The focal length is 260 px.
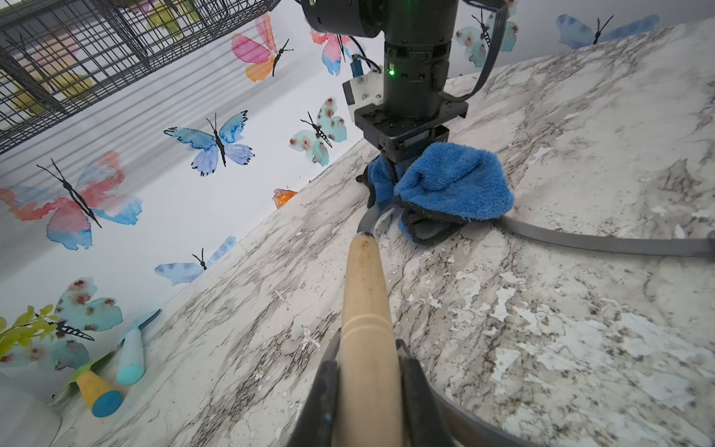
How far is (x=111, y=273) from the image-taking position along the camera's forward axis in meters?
0.434

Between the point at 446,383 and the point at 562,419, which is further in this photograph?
the point at 446,383

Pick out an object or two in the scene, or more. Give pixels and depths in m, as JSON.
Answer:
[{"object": "grey blade", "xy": [372, 218], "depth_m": 0.303}]

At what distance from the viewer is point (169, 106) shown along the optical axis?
43.6 centimetres

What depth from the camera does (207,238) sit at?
499 mm

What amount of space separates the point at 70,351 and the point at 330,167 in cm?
52.8

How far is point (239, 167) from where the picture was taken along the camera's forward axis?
512mm

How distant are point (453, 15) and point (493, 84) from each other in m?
0.375

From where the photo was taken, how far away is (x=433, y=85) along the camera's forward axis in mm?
207

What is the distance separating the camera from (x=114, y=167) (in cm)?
41.3

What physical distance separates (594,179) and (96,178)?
642mm

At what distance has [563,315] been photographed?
0.526 feet

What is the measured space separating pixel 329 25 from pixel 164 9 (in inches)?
14.62

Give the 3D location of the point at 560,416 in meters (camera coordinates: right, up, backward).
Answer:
(0.104, -0.092, -0.129)

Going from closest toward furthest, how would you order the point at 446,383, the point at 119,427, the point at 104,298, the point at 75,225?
the point at 446,383
the point at 119,427
the point at 75,225
the point at 104,298

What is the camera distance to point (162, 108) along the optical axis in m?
0.431

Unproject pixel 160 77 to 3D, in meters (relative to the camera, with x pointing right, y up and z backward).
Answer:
(-0.318, 0.221, -0.422)
